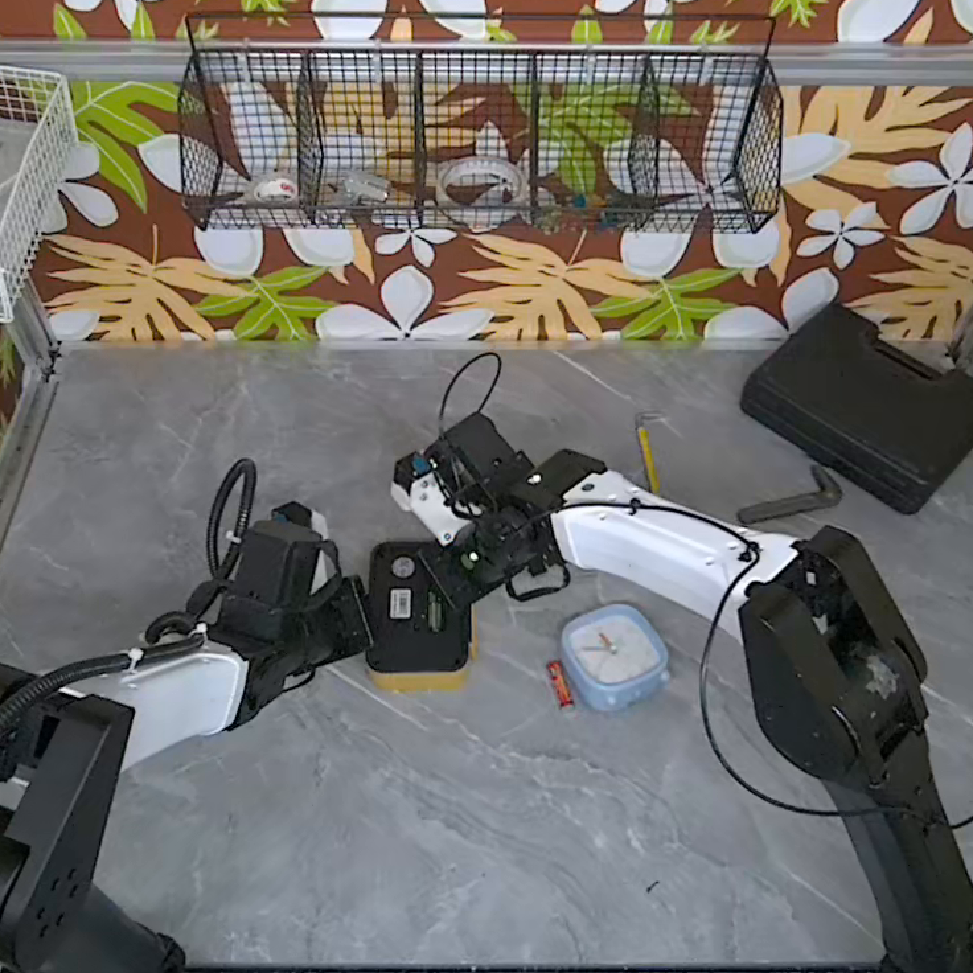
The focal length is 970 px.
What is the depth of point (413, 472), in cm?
90.0
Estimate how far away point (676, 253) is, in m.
1.164
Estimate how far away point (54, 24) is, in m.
0.938
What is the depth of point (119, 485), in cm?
109.8
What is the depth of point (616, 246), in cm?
115.1
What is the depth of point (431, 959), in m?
0.798
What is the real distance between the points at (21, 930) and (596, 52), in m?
0.844
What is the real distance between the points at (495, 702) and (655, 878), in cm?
21.0
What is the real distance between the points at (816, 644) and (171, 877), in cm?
58.5
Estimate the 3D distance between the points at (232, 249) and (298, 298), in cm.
9.7
